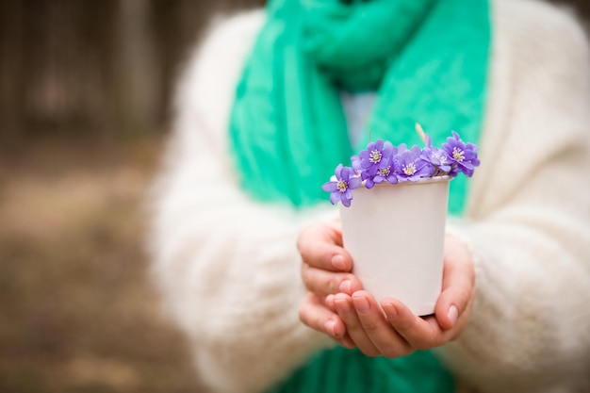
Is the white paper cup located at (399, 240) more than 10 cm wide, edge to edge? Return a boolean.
false
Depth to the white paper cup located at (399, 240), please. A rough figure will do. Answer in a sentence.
Measured from the camera, the white paper cup located at (399, 240) is 64 cm away.
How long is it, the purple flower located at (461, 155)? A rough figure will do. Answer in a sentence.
A ruler laid along the purple flower located at (461, 155) would read about 3 cm.
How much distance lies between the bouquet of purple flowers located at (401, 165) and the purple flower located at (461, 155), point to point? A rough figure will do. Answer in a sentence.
The distance from the bouquet of purple flowers located at (401, 165) to the purple flower located at (461, 155) is 4 cm.
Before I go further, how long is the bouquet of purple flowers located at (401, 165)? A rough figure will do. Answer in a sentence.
The true length of the bouquet of purple flowers located at (401, 165), not its pixel size, is 10 cm.
